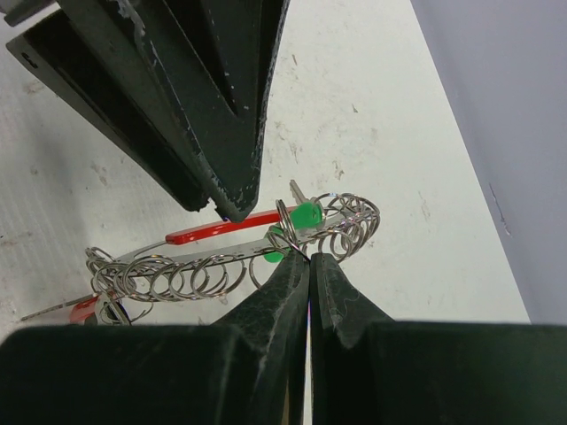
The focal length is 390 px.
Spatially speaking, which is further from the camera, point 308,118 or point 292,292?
point 308,118

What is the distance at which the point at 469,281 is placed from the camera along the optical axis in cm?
51.0

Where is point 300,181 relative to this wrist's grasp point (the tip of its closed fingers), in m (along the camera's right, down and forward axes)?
(0.007, -0.047, 0.204)

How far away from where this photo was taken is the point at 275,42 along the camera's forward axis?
12.3cm

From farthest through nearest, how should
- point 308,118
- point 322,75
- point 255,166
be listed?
1. point 322,75
2. point 308,118
3. point 255,166

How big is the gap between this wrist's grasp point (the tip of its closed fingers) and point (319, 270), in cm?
3.1

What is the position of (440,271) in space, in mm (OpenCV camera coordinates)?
(198, 74, 469)

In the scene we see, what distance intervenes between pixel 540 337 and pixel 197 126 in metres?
0.100

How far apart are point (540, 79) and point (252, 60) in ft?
2.024

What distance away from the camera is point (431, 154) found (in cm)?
53.8

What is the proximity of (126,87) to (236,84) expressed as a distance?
3.1 centimetres

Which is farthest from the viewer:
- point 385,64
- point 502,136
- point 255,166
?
point 502,136

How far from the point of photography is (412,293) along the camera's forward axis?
1.369 ft

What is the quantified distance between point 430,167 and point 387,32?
212 mm

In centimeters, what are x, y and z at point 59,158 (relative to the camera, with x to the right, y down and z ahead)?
(-12.9, -3.1, 23.2)

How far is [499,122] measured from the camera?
0.617 meters

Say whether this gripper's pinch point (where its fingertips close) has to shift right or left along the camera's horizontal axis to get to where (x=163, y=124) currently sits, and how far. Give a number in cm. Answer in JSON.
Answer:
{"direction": "left", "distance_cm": 4.3}

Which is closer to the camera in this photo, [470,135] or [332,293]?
[332,293]

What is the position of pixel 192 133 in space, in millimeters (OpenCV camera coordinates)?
(-25, -22, 110)

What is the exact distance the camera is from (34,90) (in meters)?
0.234

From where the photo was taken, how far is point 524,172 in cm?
60.3

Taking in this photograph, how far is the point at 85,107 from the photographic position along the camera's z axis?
0.434 ft

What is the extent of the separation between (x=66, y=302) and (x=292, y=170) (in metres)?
0.203

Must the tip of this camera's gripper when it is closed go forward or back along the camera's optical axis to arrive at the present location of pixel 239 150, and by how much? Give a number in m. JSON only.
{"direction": "back", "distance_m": 0.022}

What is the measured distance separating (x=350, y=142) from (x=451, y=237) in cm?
21.2

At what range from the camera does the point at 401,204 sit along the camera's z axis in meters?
0.452

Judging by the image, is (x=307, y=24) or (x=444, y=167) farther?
(x=444, y=167)
